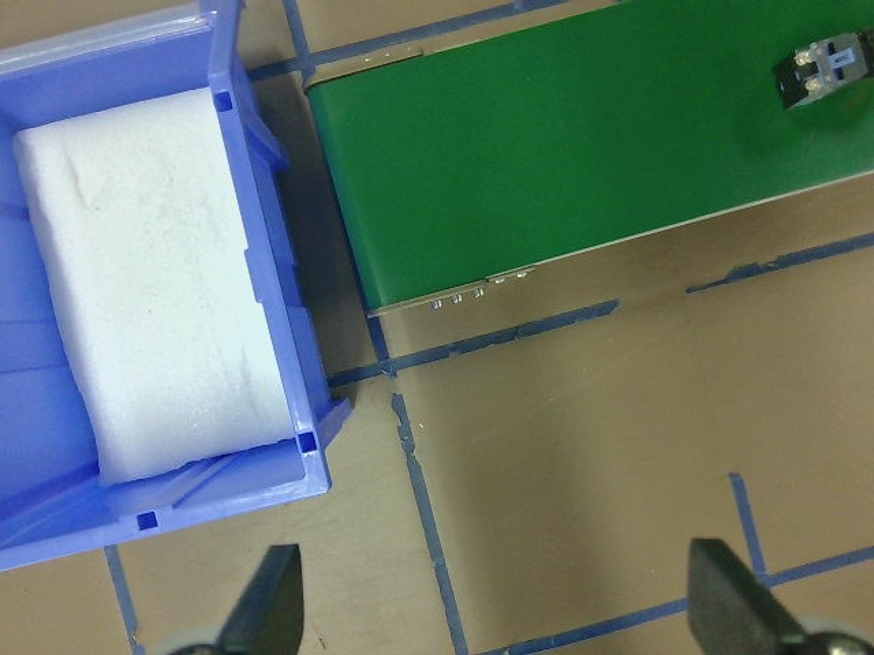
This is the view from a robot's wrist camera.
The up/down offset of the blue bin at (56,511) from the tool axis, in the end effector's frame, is 8.3 centimetres down.
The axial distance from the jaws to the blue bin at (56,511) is 23.4 centimetres.
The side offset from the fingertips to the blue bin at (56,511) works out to 25.7 centimetres left.
